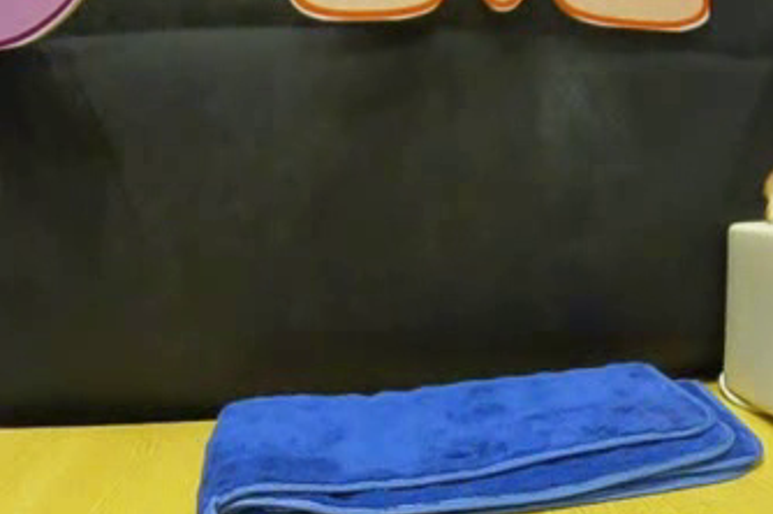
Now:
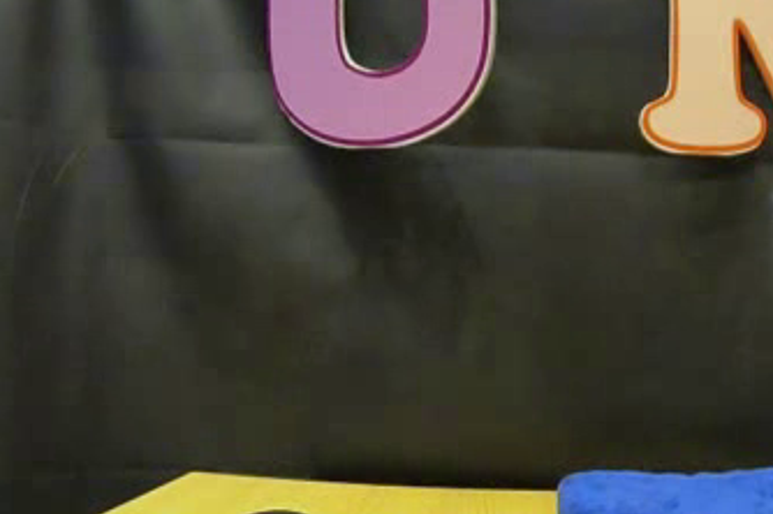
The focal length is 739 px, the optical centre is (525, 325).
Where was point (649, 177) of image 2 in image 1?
[307, 51]
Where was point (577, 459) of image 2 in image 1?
[244, 383]
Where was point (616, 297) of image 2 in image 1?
[271, 194]
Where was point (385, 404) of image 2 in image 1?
[37, 338]
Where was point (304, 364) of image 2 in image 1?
out of view
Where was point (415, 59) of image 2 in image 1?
out of view
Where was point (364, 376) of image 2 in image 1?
[13, 308]
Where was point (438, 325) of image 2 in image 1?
[80, 243]
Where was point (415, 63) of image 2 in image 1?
out of view
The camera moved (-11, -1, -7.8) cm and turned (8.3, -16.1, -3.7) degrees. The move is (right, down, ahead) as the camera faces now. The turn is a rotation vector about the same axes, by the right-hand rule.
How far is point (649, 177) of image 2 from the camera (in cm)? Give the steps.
Same point in image 1: (307, 51)
Lens distortion: too large to triangulate
Estimated depth ≈ 63.0 cm
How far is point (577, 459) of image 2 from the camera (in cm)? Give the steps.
Same point in image 1: (244, 383)
Lens distortion: too large to triangulate
Estimated depth ≈ 65.6 cm
